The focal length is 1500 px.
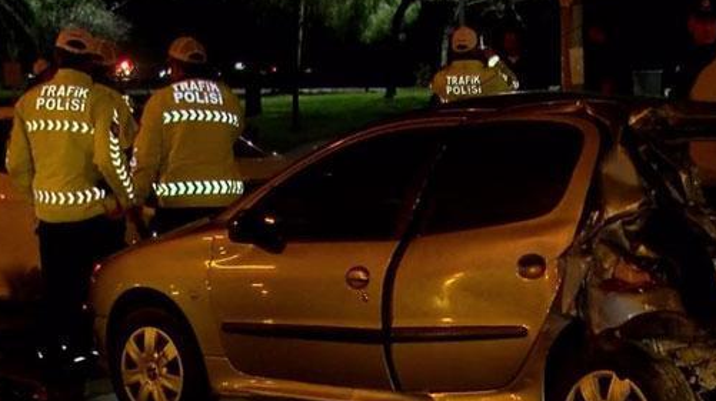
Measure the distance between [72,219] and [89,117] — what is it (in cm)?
57

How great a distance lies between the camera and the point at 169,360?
711 centimetres

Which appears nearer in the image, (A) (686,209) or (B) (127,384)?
(A) (686,209)

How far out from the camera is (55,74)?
8113 millimetres

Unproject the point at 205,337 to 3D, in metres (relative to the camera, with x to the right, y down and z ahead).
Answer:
(-0.70, 0.63, 6.94)

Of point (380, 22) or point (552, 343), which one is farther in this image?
point (380, 22)

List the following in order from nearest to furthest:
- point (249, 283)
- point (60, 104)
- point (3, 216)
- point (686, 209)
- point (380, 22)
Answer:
point (686, 209) < point (249, 283) < point (60, 104) < point (3, 216) < point (380, 22)

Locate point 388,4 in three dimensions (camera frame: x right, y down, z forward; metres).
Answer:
(0.84, -5.45, 42.01)

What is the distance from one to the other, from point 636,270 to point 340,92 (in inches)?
1776

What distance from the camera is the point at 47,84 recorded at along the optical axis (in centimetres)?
805

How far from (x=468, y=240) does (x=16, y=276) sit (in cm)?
462

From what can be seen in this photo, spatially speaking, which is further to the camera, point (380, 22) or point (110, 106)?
point (380, 22)

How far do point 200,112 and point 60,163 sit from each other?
2.69 feet

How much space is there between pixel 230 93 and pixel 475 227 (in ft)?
9.49

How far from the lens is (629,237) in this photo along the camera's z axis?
18.5 feet

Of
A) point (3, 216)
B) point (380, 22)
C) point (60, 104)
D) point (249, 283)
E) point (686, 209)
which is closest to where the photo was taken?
point (686, 209)

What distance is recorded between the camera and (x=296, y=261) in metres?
6.57

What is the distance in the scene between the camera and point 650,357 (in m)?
5.64

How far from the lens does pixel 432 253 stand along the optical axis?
6.10m

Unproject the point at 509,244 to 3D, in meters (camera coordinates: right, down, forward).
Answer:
(0.59, 0.17, 5.85)

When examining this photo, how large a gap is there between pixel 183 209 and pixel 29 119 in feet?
3.23

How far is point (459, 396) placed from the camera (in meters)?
6.06

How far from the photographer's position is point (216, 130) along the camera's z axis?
27.7 ft
